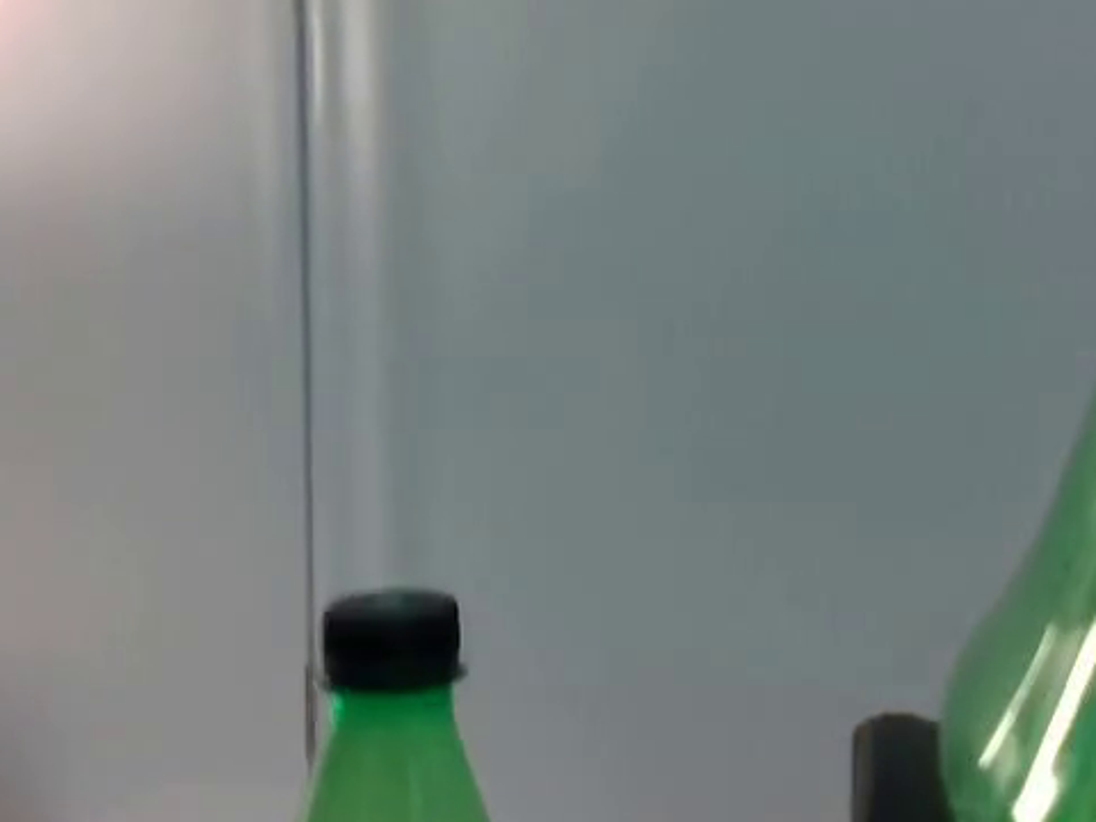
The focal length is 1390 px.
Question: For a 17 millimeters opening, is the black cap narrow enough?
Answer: no

